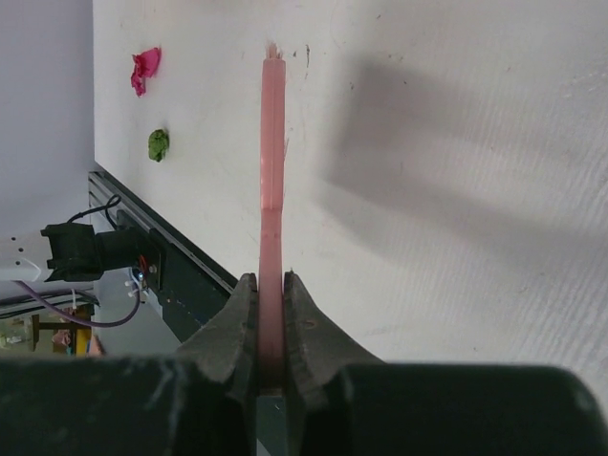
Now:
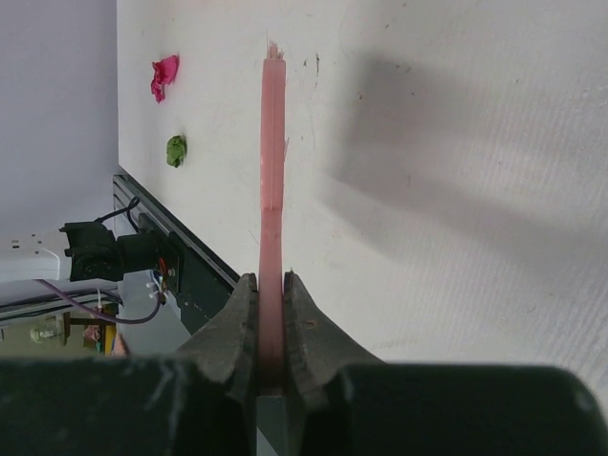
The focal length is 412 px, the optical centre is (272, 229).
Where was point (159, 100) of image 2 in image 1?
[139, 94]
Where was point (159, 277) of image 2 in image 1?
[138, 275]
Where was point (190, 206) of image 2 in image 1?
[173, 201]
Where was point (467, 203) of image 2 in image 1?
[460, 188]
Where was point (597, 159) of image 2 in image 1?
[587, 142]
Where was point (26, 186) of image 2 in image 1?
out of view
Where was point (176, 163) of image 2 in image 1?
[158, 158]
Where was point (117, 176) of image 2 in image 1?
[92, 173]
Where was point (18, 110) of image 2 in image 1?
out of view
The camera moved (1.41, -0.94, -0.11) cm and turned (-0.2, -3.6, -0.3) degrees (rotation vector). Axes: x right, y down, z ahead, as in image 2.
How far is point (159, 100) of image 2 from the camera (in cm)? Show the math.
Match in image 1: (139, 94)
Lens distortion: small
With the camera's turn undone = (139, 94) rotated by (0.2, 3.6, 0.3) degrees = (168, 94)
Disparity in x = 168 - 159 = 9 px, too small to triangulate
Depth ≈ 61.7 cm
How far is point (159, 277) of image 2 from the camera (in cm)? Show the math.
Match in image 1: (138, 275)
Lens distortion: small
With the camera's turn undone = (138, 275) rotated by (0.2, 3.6, 0.3) degrees = (166, 272)
Disparity in x = 166 - 159 = 7 px, too small to triangulate
Depth ≈ 71.5 cm
